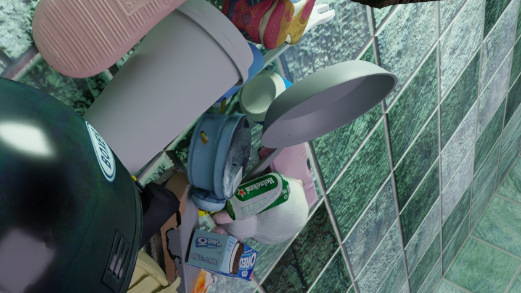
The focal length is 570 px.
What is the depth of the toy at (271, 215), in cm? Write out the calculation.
Edge pixels: (213, 215), (308, 214)
Real size ≈ 16.3 cm
Apparent size = √((308 − 213)² + (215 − 214)²) = 95 px
Depth = focal length × real size / apparent size = 570 × 16.3 / 95 = 97.8 cm
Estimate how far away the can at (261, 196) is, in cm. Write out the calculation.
Edge pixels: (225, 209), (288, 182)
Real size ≈ 10.8 cm
Apparent size = √((288 − 225)² + (209 − 182)²) = 69 px
Depth = focal length × real size / apparent size = 570 × 10.8 / 69 = 89.2 cm
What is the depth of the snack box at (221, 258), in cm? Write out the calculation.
Edge pixels: (189, 245), (255, 262)
Real size ≈ 11.1 cm
Apparent size = √((255 − 189)² + (262 − 245)²) = 68 px
Depth = focal length × real size / apparent size = 570 × 11.1 / 68 = 93.0 cm
